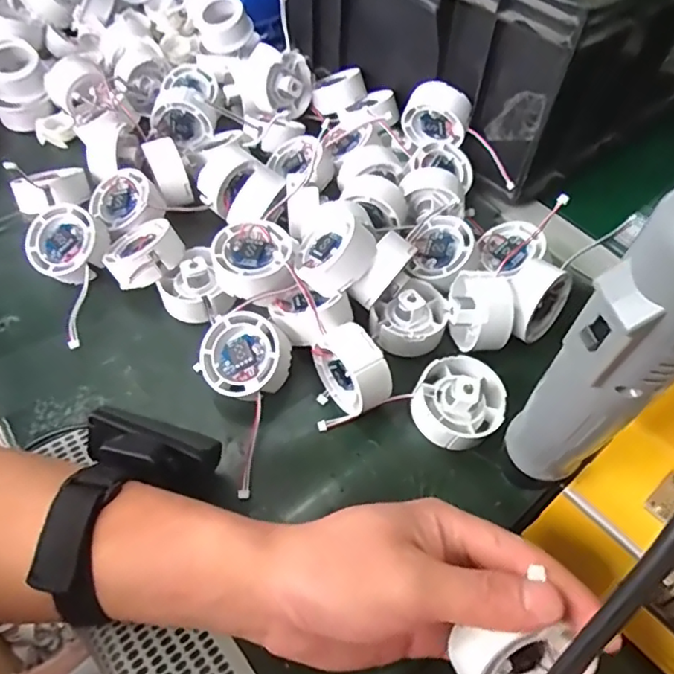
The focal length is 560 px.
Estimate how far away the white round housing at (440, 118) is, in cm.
47.1
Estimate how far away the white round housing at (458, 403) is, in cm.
35.0
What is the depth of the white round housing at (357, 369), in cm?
35.7
